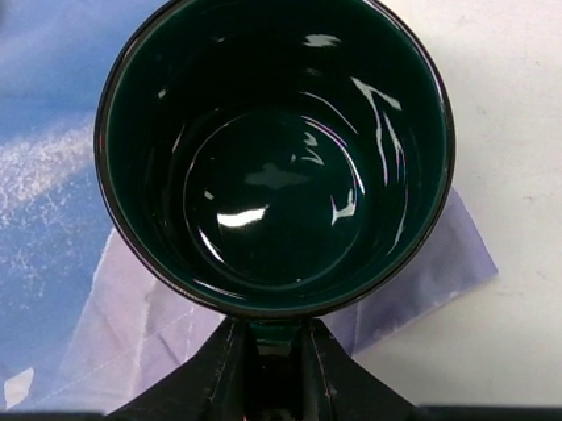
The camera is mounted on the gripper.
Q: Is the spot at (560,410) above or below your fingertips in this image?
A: Below
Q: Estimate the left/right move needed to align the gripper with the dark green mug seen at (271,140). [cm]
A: Left by 0.1 centimeters
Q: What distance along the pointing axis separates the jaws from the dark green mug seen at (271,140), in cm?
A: Roughly 7.1 centimeters
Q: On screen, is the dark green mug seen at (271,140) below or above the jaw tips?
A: Above
